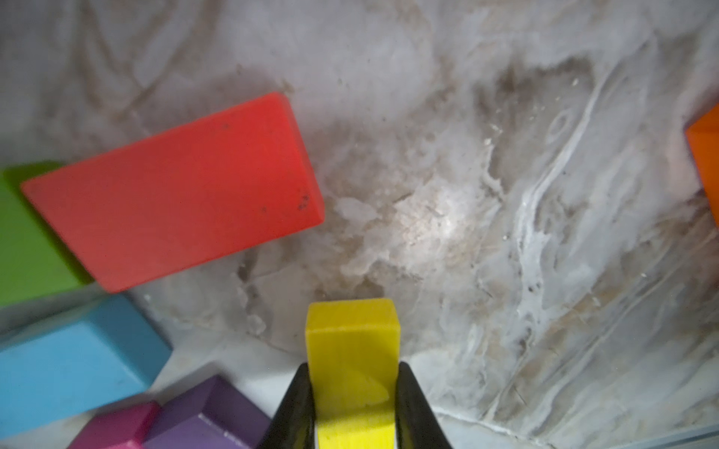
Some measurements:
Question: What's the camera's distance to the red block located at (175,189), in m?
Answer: 0.058

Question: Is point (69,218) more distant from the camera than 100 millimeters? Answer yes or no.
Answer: No

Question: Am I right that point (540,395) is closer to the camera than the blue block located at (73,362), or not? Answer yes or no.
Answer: No

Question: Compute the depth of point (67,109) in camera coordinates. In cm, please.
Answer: 6.3

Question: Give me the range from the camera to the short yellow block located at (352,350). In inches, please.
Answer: 3.1

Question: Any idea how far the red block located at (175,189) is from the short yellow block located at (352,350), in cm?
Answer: 6.3

